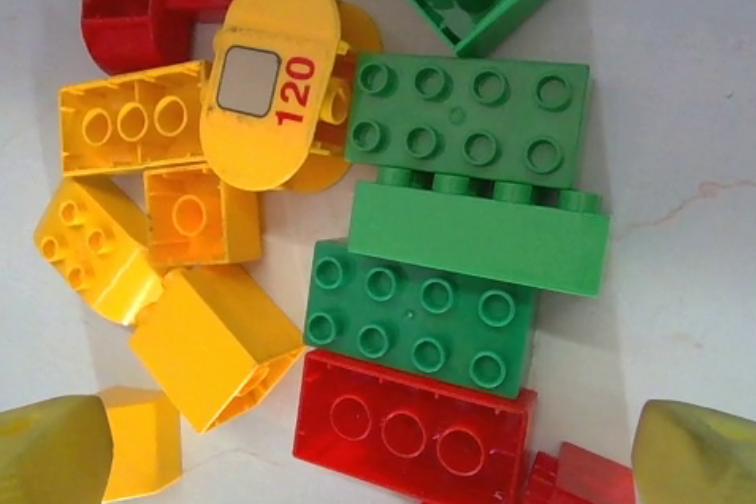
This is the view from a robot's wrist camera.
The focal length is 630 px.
Q1. Between the claim that the orange lego seen at (203, 221) is further left than the long green brick seen at (468, 118) and the claim that the long green brick seen at (468, 118) is further left than the orange lego seen at (203, 221), which is mistaken, the first claim or the second claim?
A1. The second claim

Q2. If a person looks straight into the lens, is the long green brick seen at (468, 118) on their left side relative to the orange lego seen at (203, 221)?
A2. Yes

Q3. If your eyes travel down the frame, which of the orange lego seen at (203, 221) or the long green brick seen at (468, 118) is the final one they meet?
A3. The orange lego

